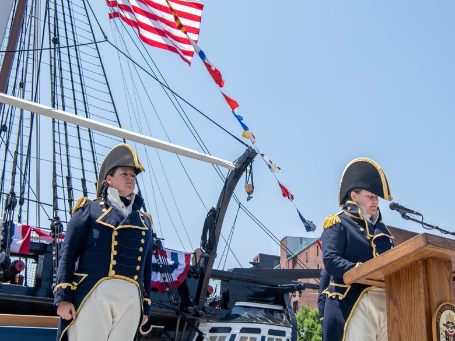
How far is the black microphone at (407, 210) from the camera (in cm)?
400.4
